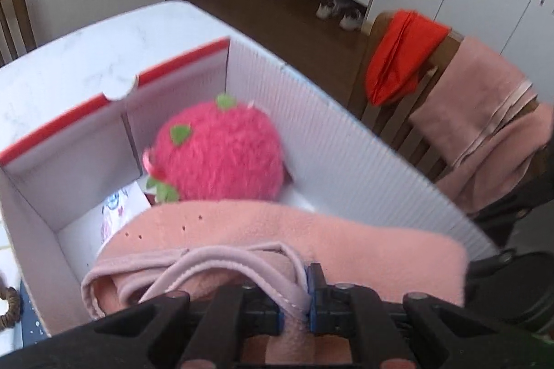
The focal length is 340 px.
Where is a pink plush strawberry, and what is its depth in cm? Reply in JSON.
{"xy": [220, 150], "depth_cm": 19.2}
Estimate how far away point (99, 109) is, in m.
0.191
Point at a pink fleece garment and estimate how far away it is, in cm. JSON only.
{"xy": [288, 231], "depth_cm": 15.3}
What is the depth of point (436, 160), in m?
0.615
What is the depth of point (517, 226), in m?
0.159
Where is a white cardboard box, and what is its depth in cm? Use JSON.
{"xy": [330, 127], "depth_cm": 22.1}
